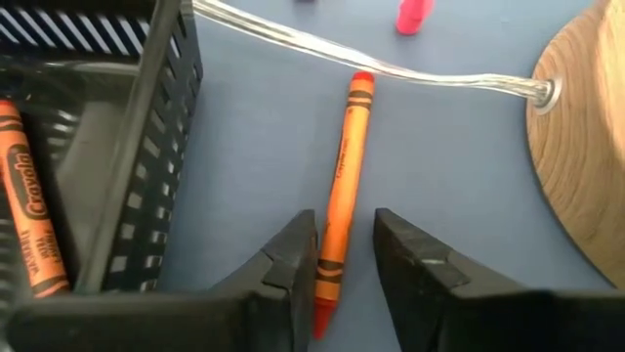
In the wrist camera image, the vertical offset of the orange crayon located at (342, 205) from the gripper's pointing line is 0.4in up.
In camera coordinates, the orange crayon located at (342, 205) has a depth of 4.1in.
